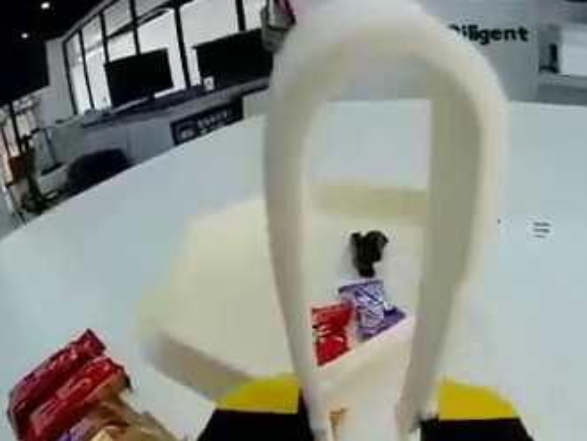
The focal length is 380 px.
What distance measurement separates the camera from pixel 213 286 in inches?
10.61

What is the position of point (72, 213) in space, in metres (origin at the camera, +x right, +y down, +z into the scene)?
(-0.360, -0.008, 0.532)

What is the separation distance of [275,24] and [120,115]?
1251mm

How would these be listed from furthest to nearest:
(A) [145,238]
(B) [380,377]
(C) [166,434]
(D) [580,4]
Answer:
(D) [580,4], (A) [145,238], (B) [380,377], (C) [166,434]

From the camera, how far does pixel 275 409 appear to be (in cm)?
8.9

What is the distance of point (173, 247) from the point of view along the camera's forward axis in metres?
0.36

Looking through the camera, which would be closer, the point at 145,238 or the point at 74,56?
the point at 145,238

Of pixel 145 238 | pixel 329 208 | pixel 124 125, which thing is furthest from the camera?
pixel 124 125

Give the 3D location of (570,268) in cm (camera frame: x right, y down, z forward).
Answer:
(18.7, 3.6, 20.6)

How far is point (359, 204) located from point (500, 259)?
12.3cm

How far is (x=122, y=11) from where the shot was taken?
4.18m

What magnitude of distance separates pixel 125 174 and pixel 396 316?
0.64 meters

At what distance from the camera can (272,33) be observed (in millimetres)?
2408

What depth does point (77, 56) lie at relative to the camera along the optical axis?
4755mm

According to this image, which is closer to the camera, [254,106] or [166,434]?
[166,434]

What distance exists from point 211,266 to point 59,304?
0.543 feet

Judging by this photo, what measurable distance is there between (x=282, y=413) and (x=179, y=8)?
4556 millimetres

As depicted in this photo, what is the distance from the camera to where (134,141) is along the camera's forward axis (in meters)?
2.22

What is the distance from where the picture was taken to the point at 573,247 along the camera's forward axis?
0.22m

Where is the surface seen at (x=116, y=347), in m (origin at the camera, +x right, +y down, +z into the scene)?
(-0.129, 0.089, 0.237)

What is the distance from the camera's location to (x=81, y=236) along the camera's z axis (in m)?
0.44

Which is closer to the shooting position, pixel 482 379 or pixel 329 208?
pixel 482 379

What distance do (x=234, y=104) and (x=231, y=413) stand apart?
7.575ft
